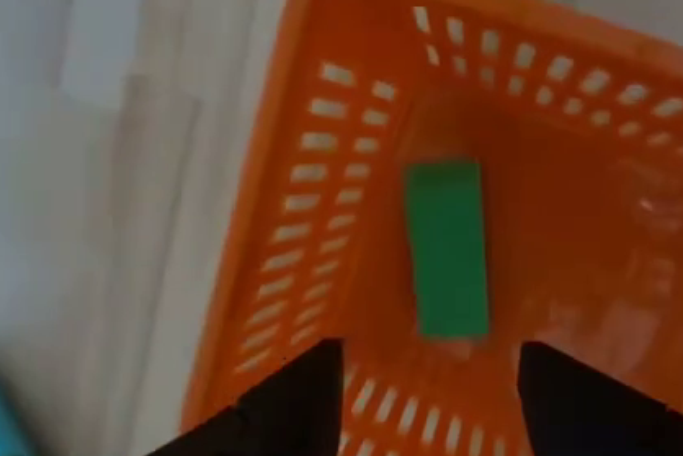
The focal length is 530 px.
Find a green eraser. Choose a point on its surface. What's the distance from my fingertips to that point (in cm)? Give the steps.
Where the fingertips would meet: pixel (442, 371), depth ≈ 11.0 cm
Green eraser: pixel (443, 183), depth ≈ 13.6 cm
Ahead = object depth - fingertip depth = 13.6 - 11.0 = 2.6 cm
Right of the fingertips ≈ 0.3 cm
Down from the fingertips ≈ -4.4 cm
Distance = sqrt(ahead^2 + right^2 + down^2) = sqrt(2.6^2 + 0.3^2 + (-4.4)^2) = 5.1 cm
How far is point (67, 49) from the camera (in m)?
0.156
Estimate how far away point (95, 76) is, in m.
0.157
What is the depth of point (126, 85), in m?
0.156
